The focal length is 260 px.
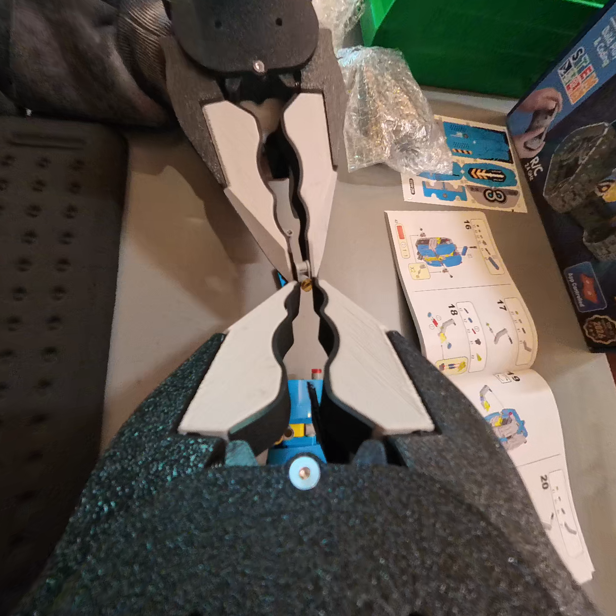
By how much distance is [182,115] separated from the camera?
130 millimetres

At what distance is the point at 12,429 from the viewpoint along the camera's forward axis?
0.525 ft

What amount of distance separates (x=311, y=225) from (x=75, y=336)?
0.18 m

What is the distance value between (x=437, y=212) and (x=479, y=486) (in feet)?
0.99

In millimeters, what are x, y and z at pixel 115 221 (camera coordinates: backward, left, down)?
(-213, 159, -71)

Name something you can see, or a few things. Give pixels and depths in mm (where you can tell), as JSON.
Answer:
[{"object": "plastic bag", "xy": [383, 110], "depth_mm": 250}, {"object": "small tan pin", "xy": [306, 284]}]

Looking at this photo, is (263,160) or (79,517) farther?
(263,160)

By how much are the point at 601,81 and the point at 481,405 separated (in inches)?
13.25

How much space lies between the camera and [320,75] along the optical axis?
0.463 ft

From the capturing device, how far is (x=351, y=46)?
0.32 meters

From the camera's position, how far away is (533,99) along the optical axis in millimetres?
314

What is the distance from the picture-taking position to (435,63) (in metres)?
0.31

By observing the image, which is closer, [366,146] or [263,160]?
[263,160]

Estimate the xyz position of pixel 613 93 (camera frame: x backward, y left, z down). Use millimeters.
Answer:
(-246, -290, -204)

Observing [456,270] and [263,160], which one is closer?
[263,160]

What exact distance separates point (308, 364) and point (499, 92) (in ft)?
1.50

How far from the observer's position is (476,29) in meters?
0.28

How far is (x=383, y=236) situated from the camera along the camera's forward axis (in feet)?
0.90
